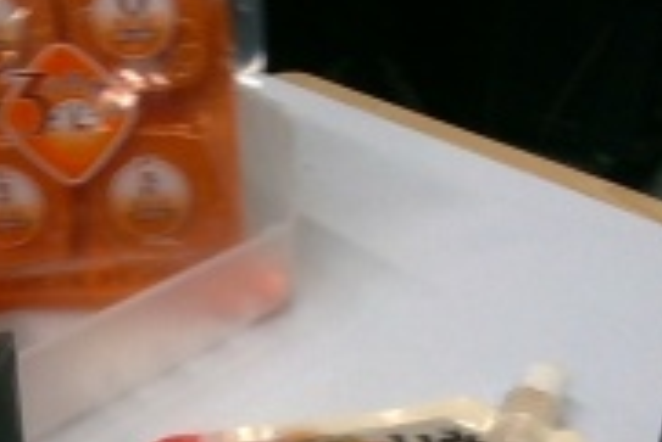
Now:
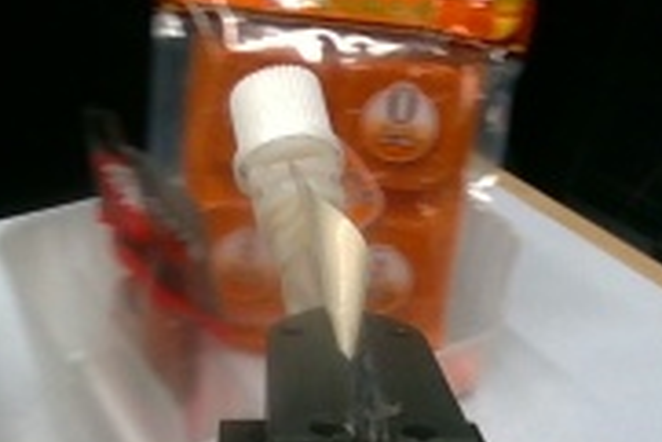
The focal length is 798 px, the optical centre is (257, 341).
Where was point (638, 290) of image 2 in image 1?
[482, 173]
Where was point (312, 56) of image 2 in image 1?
out of view
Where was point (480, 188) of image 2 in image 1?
[247, 75]
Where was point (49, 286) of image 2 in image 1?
out of view
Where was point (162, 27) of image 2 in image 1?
out of view
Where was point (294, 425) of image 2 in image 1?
on the gripper
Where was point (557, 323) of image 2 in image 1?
[392, 220]
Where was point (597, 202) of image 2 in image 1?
[515, 134]
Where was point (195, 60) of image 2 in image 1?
out of view
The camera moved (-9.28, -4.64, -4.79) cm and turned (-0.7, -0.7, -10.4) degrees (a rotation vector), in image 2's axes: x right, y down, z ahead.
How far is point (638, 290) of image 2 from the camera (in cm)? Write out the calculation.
In image 1: (482, 173)
Lens distortion: small
With the camera's turn undone = (482, 173) rotated by (0.7, 0.7, 10.4) degrees = (521, 207)
Shift in x = 521 − 638 = -117 px
Pixels from centre = 521 − 257 = 264 px
Depth = (focal length × move right − pixels from centre × move ahead) / shift = (798 × (-9.28) − 264 × (-4.79)) / (-117) = (-7405.44 − (-1264.56)) / (-117) = -6140.88 / (-117) = 52.5 cm
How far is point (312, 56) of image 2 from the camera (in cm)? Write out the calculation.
In image 1: out of view, so can't triangulate
Estimated depth ≈ 38.8 cm
